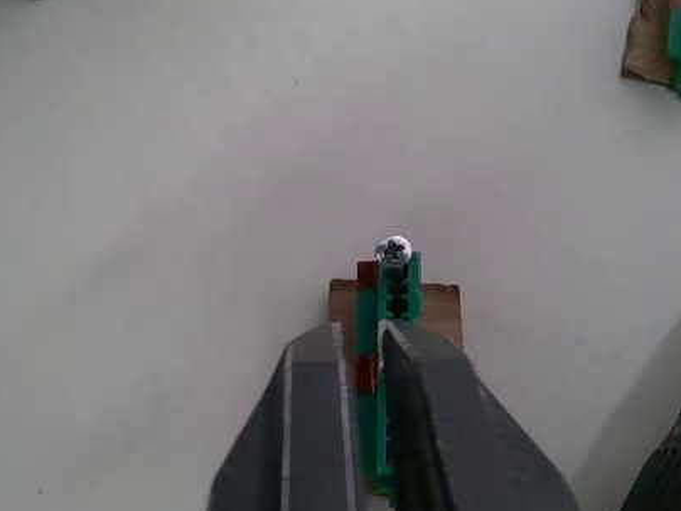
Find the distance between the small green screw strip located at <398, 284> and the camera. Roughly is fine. About 0.13 meters.
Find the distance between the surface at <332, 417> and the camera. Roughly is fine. About 0.07 meters.
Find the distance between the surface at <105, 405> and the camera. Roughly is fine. About 0.14 meters.
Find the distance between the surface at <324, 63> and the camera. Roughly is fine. About 0.18 meters.
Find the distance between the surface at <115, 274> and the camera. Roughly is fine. About 0.15 meters.
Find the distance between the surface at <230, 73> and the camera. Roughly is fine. About 0.18 meters.
